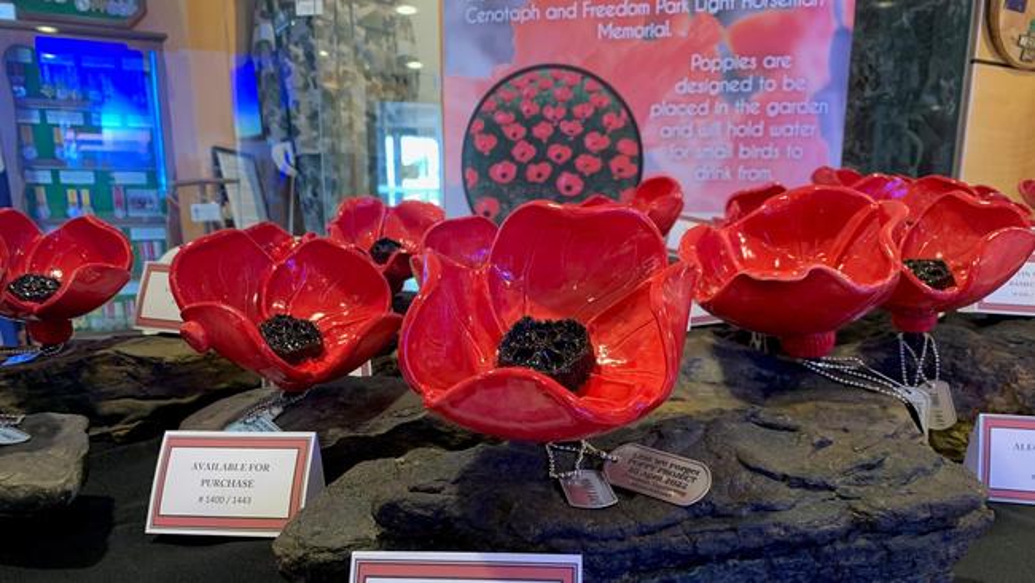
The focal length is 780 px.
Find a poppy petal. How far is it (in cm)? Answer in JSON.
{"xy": [516, 406], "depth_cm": 28.2}
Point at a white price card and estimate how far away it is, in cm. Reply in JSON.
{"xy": [233, 483], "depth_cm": 40.7}
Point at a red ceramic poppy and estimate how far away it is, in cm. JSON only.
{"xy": [550, 293], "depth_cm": 38.5}
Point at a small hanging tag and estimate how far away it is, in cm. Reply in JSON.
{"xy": [658, 475], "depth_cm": 34.9}
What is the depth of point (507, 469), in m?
0.358
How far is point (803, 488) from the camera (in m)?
0.347
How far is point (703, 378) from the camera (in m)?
0.484
